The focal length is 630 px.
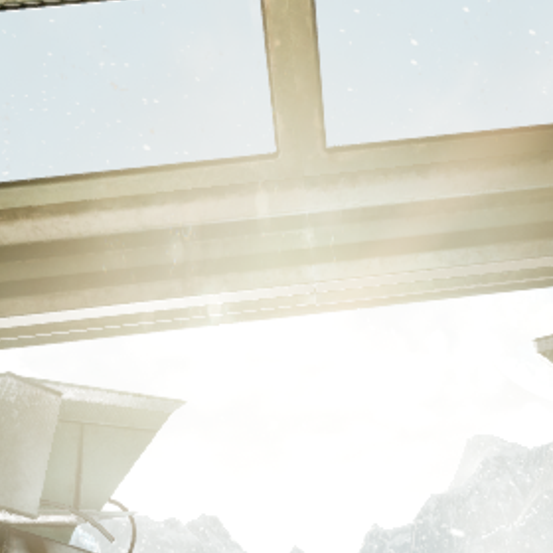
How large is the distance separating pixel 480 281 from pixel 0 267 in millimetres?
2013

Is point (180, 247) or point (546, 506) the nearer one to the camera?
point (180, 247)

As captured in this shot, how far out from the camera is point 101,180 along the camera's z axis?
8.54 ft

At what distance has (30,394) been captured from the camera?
3.03 m

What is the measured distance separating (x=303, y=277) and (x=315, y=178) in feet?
1.33

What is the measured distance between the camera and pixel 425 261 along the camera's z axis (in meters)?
2.71

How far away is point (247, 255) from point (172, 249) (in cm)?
31

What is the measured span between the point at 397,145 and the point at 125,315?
1322 millimetres

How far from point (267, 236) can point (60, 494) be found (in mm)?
1658

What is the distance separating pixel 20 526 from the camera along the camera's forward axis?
2.90m

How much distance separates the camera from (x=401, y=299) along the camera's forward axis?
279 centimetres

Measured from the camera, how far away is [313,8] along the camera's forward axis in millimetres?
2488

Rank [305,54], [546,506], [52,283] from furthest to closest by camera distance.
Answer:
1. [546,506]
2. [52,283]
3. [305,54]

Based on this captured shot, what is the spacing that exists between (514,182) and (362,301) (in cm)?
79

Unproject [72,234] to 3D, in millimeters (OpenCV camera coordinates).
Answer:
(-818, -149, 2644)

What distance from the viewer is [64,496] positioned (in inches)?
120

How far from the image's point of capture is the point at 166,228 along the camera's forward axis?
265 cm

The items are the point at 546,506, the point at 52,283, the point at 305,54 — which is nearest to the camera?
the point at 305,54

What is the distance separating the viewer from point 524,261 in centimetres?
273

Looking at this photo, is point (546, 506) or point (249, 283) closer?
point (249, 283)

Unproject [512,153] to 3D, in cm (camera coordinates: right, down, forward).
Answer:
(96, -48, 262)

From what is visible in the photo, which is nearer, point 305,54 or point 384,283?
point 305,54

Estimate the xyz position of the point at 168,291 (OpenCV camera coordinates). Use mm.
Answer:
(-448, 81, 2709)
